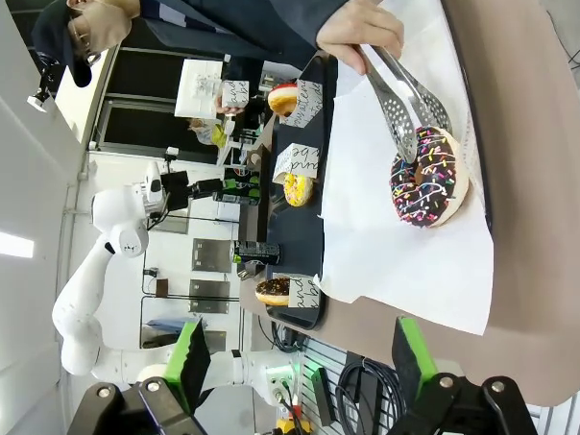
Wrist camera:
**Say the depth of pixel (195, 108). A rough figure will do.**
2.08 meters

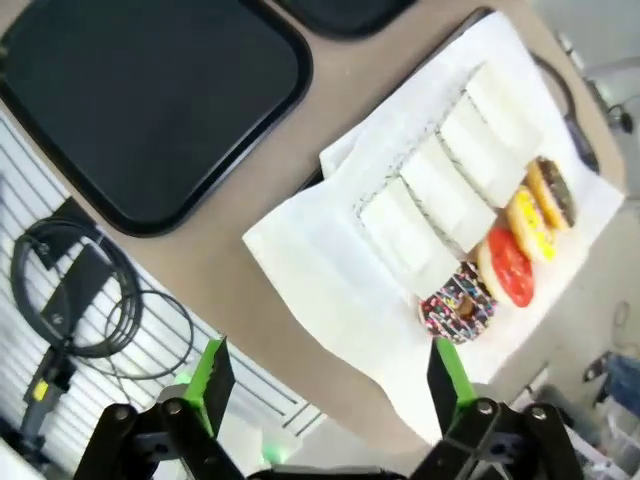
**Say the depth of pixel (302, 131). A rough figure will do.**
0.36 meters

